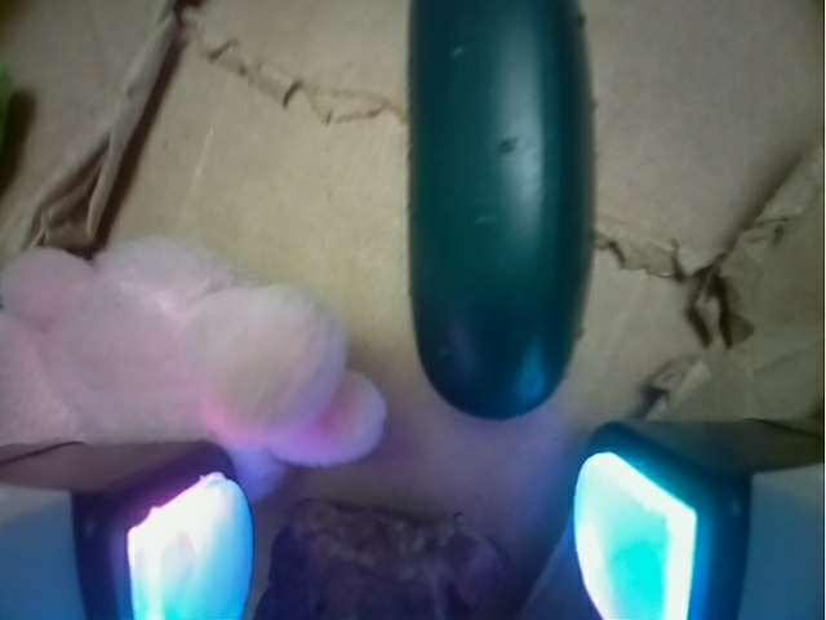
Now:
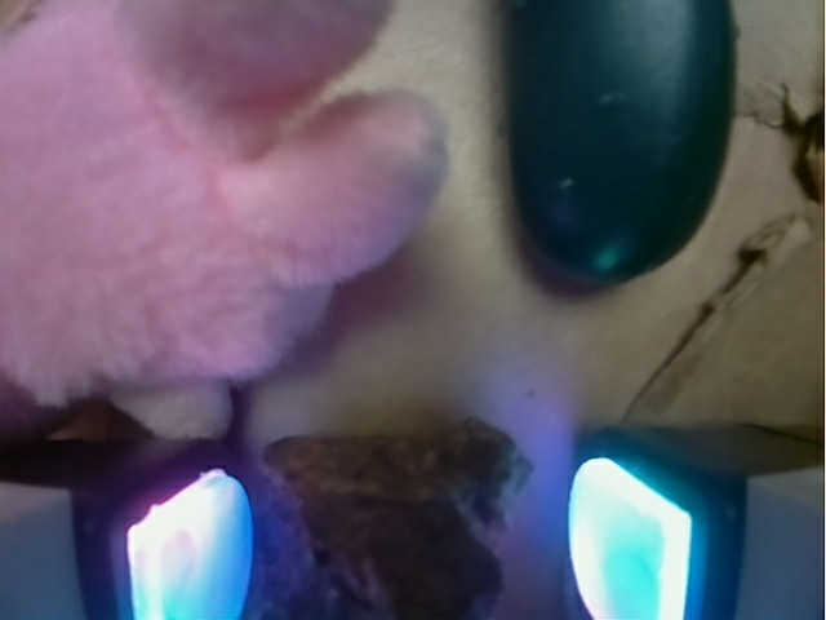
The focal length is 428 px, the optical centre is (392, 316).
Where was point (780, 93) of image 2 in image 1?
[669, 249]
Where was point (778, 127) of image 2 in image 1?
[669, 277]
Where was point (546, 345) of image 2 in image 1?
[471, 456]
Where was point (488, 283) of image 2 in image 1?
[424, 404]
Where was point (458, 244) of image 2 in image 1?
[400, 373]
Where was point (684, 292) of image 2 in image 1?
[584, 415]
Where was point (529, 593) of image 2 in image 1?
out of view
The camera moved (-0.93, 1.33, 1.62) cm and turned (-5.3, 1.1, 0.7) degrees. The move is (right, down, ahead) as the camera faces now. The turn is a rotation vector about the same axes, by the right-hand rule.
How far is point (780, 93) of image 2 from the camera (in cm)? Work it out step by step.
In image 1: (669, 249)
Lens distortion: too large to triangulate
Depth ≈ 5.4 cm
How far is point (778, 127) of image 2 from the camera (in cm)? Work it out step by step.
In image 1: (669, 277)
Lens distortion: too large to triangulate
Depth ≈ 5.5 cm
